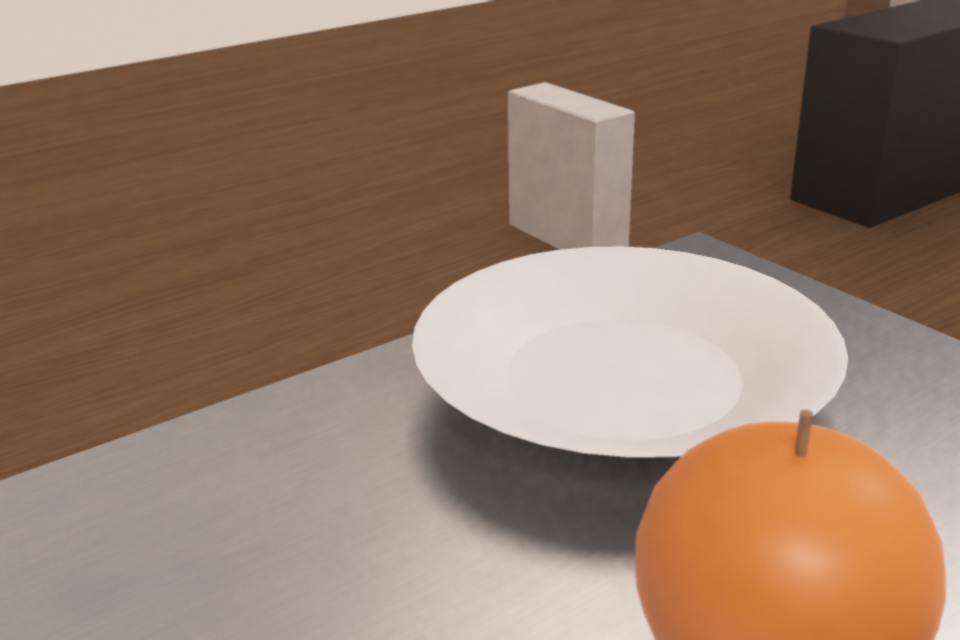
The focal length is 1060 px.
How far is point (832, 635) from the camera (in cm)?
20.2
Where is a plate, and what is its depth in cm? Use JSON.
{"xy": [627, 349], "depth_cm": 37.3}
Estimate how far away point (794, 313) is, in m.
0.36
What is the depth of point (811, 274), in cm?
252.5
